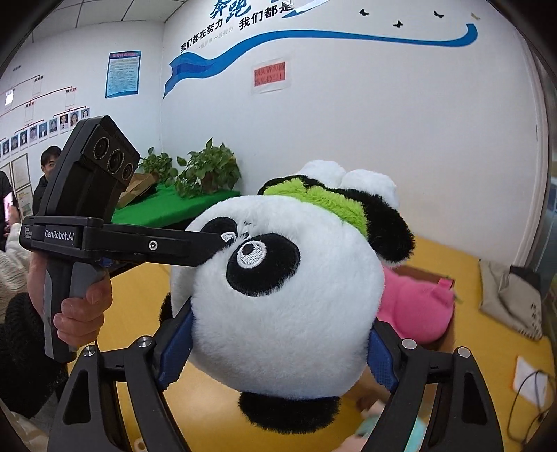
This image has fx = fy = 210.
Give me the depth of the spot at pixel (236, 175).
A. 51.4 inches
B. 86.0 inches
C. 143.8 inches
A.
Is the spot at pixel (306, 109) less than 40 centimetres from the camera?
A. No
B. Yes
A.
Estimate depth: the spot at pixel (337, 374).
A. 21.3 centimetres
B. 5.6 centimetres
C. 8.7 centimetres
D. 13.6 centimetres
C.
